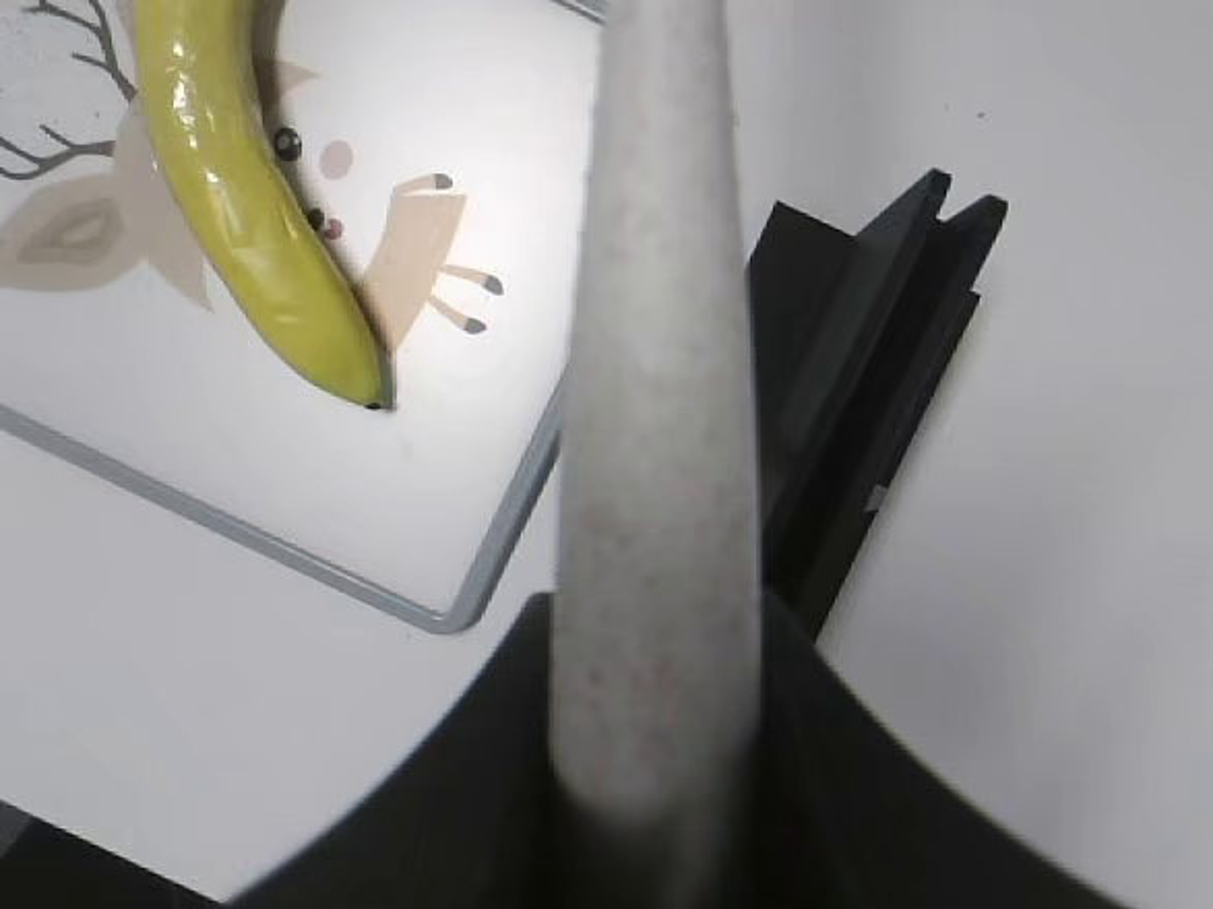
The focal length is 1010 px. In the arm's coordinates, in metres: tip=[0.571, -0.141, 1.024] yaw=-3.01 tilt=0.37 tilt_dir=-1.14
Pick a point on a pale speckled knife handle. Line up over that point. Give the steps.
Pale speckled knife handle: pixel (664, 372)
Spot straight below the gripper: (655, 669)
Offset right in the image ≈ 0.005 m
Offset up in the image ≈ 0.035 m
Image right, in the arm's axes = (cos(yaw), sin(yaw)) = (cos(-3.01), sin(-3.01)) = (-0.991, -0.131)
Image up, in the arm's axes = (-sin(yaw), cos(yaw)) = (0.131, -0.991)
Move = offset right · image right + offset up · image up = 0.005 · (-0.991, -0.131) + 0.035 · (0.131, -0.991) = (0.000, -0.035) m
New position = tip + move = (0.571, -0.141) + (0.000, -0.035) = (0.571, -0.176) m
Length of the move = √(0.000² + (-0.035)²) = 0.035 m
Already lined up (within 0.02 m)? 0.035 ≥ 0.02, so no
